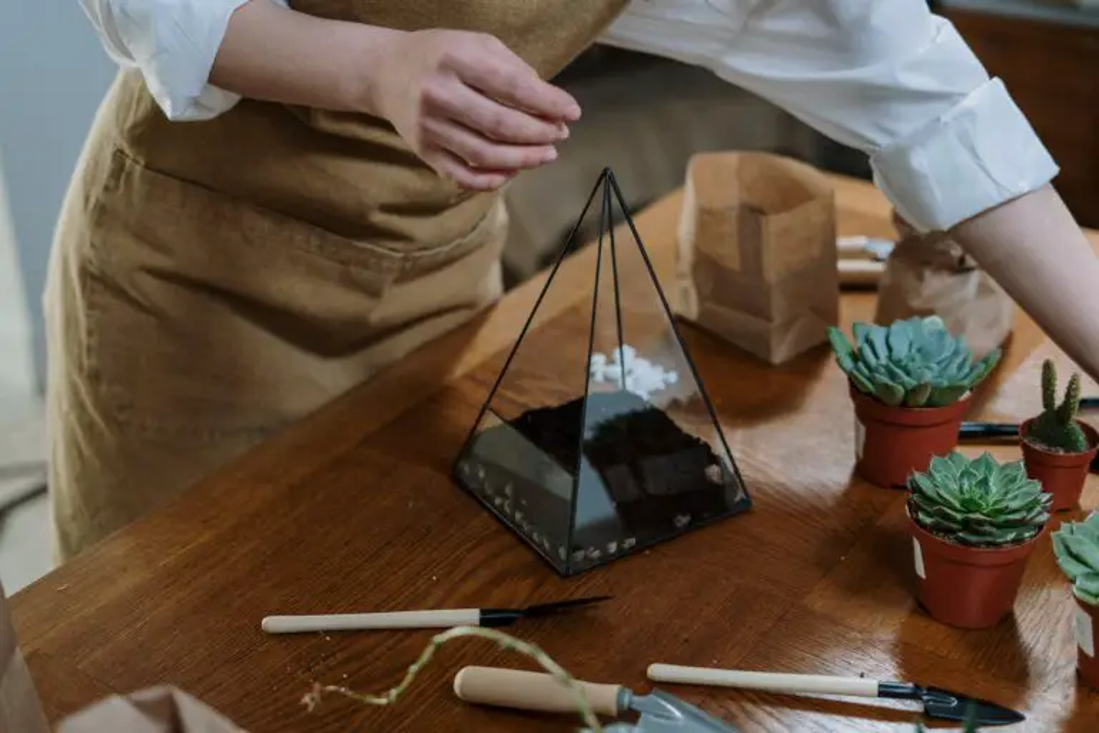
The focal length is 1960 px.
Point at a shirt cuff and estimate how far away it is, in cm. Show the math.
Location: (963, 162)
Opposite edges: (886, 195), (1033, 132)
Apparent size = sqrt((1033 - 886)^2 + (195 - 132)^2) = 160 px
Physical size ≈ 10.1 cm
Depth = focal length * physical size / apparent size = 1960 * 10.1 / 160 = 123.7 cm
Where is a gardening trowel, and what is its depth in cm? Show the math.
Location: (846, 685)
Opposite edges: (648, 667), (1021, 713)
Apparent size = sqrt((1021 - 648)^2 + (713 - 667)^2) = 376 px
Physical size ≈ 20.0 cm
Depth = focal length * physical size / apparent size = 1960 * 20.0 / 376 = 104.3 cm
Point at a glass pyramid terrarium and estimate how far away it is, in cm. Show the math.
Location: (600, 414)
Opposite edges: (594, 566), (606, 171)
Apparent size = sqrt((606 - 594)^2 + (566 - 171)^2) = 395 px
Physical size ≈ 24.3 cm
Depth = focal length * physical size / apparent size = 1960 * 24.3 / 395 = 120.6 cm
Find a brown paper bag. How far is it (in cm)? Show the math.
Location: (759, 252)
Opposite edges: (737, 153), (780, 362)
Apparent size = sqrt((780 - 737)^2 + (362 - 153)^2) = 213 px
Physical size ≈ 15.0 cm
Depth = focal length * physical size / apparent size = 1960 * 15.0 / 213 = 138.0 cm
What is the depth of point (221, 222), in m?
1.304
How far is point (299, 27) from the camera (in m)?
1.142
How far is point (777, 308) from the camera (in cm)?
135.0
